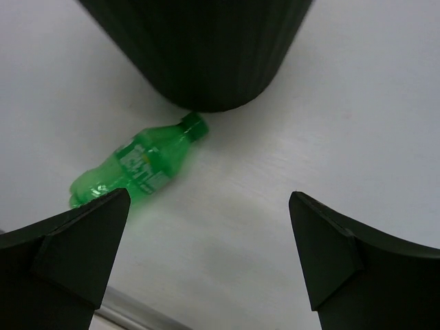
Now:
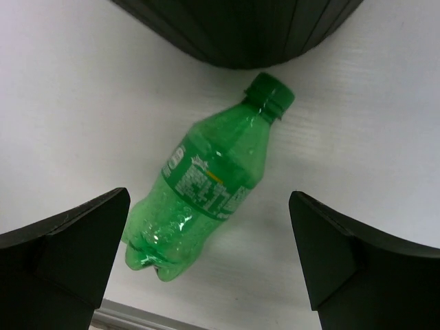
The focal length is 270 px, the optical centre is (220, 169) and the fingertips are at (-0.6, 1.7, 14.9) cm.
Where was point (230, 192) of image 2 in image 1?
[153, 172]
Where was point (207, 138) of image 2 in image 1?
[150, 138]
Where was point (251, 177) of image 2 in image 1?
[171, 169]
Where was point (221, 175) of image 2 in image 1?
[151, 160]
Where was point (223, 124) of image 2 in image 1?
[163, 133]
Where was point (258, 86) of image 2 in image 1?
[189, 117]
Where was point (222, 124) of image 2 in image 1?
[162, 133]
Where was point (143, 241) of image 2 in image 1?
[86, 193]
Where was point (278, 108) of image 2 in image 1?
[197, 134]
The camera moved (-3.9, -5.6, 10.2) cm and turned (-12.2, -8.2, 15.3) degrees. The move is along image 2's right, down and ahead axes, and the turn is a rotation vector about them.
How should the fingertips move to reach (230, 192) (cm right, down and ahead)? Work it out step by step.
In image 1: (153, 172)
Lens distortion: small
Corrected for the turn = (153, 172) rotated by (12.2, 8.2, -15.3) degrees = (187, 127)
Shift in y = 127 - 192 = -65 px
Pixels from centre = 127 - 169 = -42 px
Depth = (focal length × move down - pixels from centre × move ahead) / shift = (270 × (-5.6) - (-42) × 10.2) / (-65) = (-1512 - (-428.4)) / (-65) = -1083.6 / (-65) = 16.7 cm
Right of the camera = (x - centre x) × depth / focal length = (230 - 220) × 16.7 / 270 = 0.6 cm
Down from the camera = (y - centre y) × depth / focal length = (192 - 169) × 16.7 / 270 = 1.4 cm
From the fingertips = (right, down, depth) - fingertips = (0.6, 1.4, 16.7) - (-0.6, 1.7, 14.9) = (1.2, -0.3, 1.8) cm
Between the fingers? maybe
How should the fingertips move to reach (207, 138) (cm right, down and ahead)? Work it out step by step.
In image 1: (150, 138)
Lens distortion: small
Corrected for the turn = (150, 138) rotated by (12.2, 8.2, -15.3) degrees = (174, 95)
Shift in y = 95 - 138 = -43 px
Pixels from centre = 95 - 169 = -74 px
Depth = (focal length × move down - pixels from centre × move ahead) / shift = (270 × (-5.6) - (-74) × 10.2) / (-43) = (-1512 - (-754.8)) / (-43) = -757.2 / (-43) = 17.6 cm
Right of the camera = (x - centre x) × depth / focal length = (207 - 220) × 17.6 / 270 = -0.8 cm
Down from the camera = (y - centre y) × depth / focal length = (138 - 169) × 17.6 / 270 = -2.0 cm
From the fingertips = (right, down, depth) - fingertips = (-0.8, -2.0, 17.6) - (-0.6, 1.7, 14.9) = (-0.2, -3.7, 2.7) cm
Between the fingers? no
